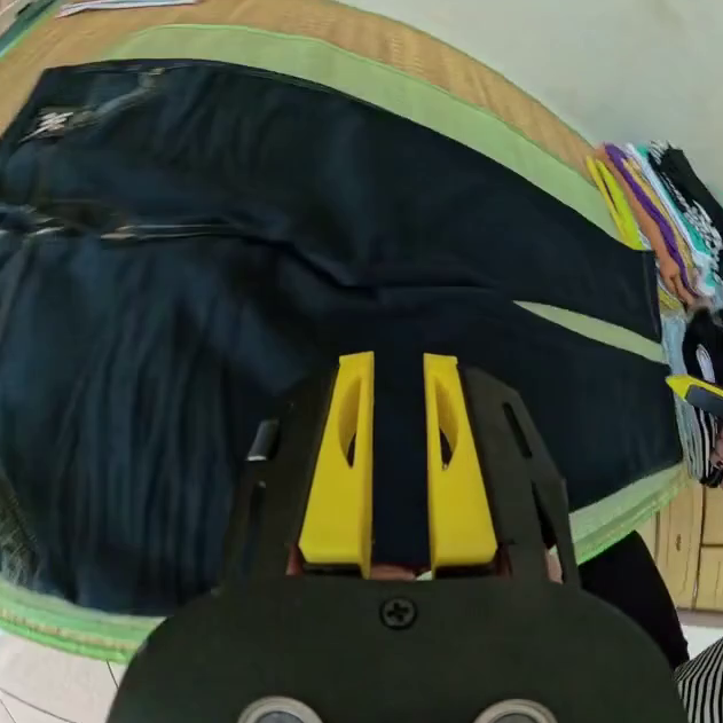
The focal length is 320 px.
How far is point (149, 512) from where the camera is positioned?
0.733ft

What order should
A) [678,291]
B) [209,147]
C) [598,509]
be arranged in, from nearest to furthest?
1. [209,147]
2. [598,509]
3. [678,291]

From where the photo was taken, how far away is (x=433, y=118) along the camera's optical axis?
51.6 centimetres

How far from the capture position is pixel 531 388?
0.411 meters

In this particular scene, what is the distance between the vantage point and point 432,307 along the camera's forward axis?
0.373 m

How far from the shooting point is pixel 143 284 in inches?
9.88

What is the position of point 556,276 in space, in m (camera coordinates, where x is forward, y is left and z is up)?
(0.519, -0.360, 0.163)

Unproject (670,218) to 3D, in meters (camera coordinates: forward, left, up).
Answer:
(0.600, -0.886, 0.435)

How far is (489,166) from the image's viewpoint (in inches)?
20.44

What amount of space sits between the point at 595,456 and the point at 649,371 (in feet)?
1.232

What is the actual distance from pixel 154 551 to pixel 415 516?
255 mm

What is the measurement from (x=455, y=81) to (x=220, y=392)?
34.05 inches

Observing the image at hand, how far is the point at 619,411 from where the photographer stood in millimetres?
491

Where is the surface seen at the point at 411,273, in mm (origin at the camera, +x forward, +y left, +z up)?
(377, -60, 107)

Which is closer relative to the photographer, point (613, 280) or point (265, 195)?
point (265, 195)

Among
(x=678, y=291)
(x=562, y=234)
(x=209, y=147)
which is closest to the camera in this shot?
(x=209, y=147)

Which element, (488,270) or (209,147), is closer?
(209,147)

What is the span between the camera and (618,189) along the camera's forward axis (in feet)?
2.461

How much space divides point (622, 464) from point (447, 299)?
0.485m

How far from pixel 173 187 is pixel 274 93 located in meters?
0.235

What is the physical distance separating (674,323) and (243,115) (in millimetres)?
1150

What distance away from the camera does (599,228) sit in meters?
0.678

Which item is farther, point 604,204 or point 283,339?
point 604,204
